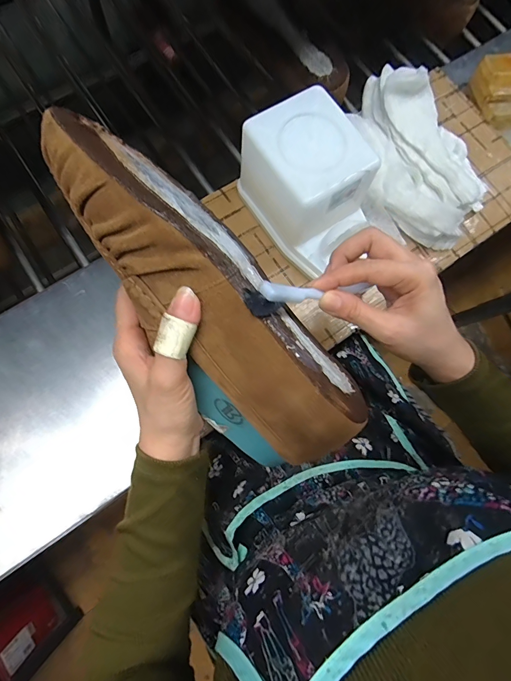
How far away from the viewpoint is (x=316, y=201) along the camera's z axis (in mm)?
336

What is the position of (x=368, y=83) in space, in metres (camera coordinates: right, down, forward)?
(0.145, -0.331, 0.465)

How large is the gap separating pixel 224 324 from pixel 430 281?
147mm

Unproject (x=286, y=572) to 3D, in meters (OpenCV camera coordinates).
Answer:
(0.018, 0.132, 0.206)

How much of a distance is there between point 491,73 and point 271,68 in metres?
0.300

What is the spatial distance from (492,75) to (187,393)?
577mm

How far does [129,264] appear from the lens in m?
0.214

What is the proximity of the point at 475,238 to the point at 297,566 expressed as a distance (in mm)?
435

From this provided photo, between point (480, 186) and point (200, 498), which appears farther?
point (480, 186)

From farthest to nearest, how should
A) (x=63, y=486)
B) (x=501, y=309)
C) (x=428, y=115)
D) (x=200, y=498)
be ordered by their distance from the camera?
(x=501, y=309) > (x=428, y=115) > (x=63, y=486) > (x=200, y=498)

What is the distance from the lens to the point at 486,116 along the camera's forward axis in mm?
491

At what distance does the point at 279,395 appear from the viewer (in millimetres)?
231

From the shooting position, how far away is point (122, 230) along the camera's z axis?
20.7cm

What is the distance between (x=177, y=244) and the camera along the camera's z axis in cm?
21.1

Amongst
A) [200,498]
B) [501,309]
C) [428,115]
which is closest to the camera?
[200,498]

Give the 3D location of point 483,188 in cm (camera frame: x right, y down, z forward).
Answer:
(28.1, -18.8, 44.7)

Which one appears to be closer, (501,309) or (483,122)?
(483,122)

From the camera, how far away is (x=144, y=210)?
204 millimetres

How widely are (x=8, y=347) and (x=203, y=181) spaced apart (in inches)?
12.48

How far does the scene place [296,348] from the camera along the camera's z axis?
234 mm

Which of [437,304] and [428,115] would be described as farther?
[428,115]

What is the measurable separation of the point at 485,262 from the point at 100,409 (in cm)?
144.3

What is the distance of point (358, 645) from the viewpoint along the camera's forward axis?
159 mm
